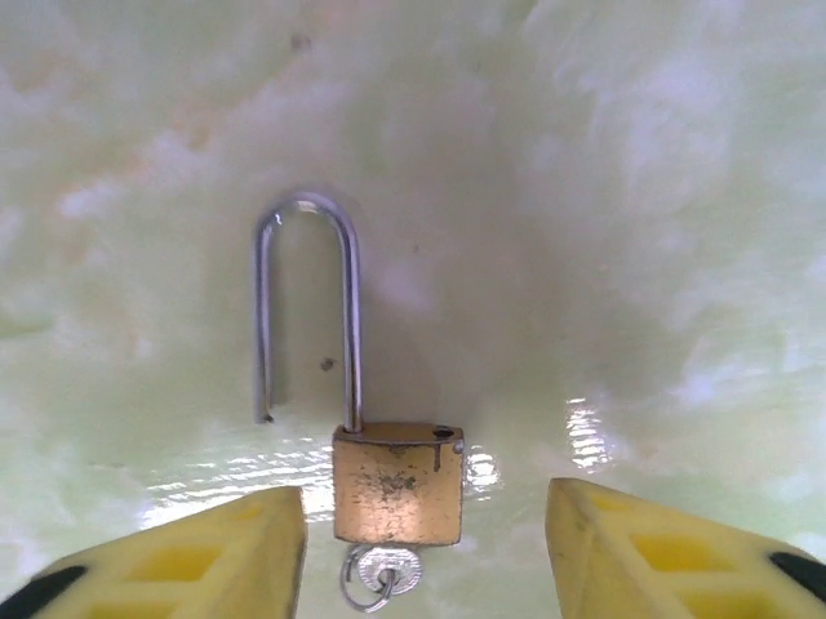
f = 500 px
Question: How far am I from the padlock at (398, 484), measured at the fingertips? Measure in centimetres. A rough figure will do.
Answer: ~2 cm

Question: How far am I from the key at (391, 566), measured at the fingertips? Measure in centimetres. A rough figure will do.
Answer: ~4 cm

